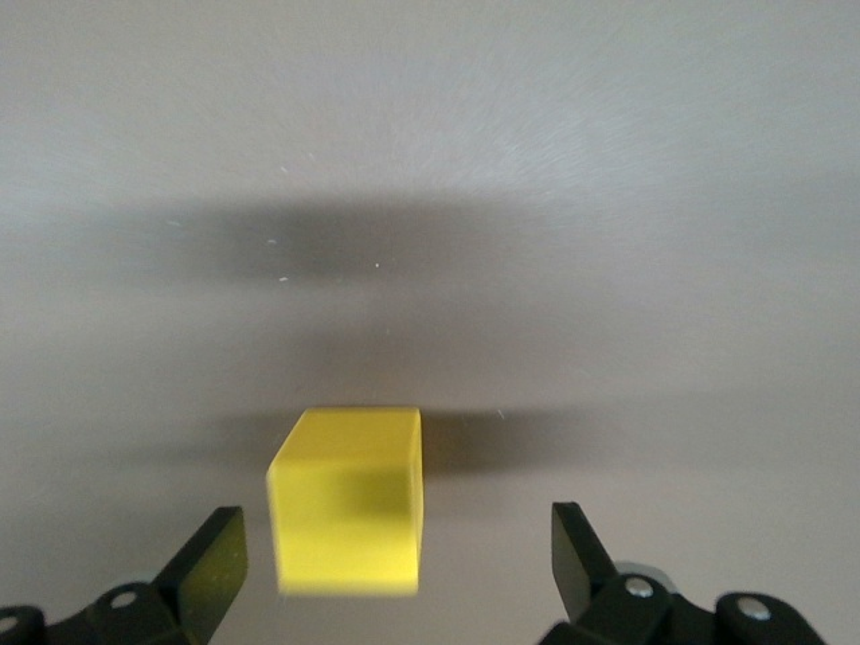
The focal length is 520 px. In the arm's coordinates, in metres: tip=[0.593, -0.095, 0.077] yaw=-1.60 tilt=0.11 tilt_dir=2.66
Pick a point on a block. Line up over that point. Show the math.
Block: pixel (347, 500)
Spot straight below the gripper: (403, 487)
Gap right in the image: about -0.020 m
Gap up in the image: about -0.005 m
Image right, in the arm's axes = (cos(yaw), sin(yaw)) = (cos(-1.60), sin(-1.60)) = (-0.029, -1.000)
Image up, in the arm's axes = (-sin(yaw), cos(yaw)) = (1.000, -0.029)
Move = gap right * image right + gap up * image up = -0.020 * (-0.029, -1.000) + (-0.005) * (1.000, -0.029) = (-0.004, 0.020) m
New position = tip + move = (0.593, -0.095) + (-0.004, 0.020) = (0.589, -0.075) m
Distance to move = sqrt((-0.004)^2 + 0.020^2) = 0.02040 m
Lined up already (within 0.02 m)? 0.02040 >= 0.02, so no
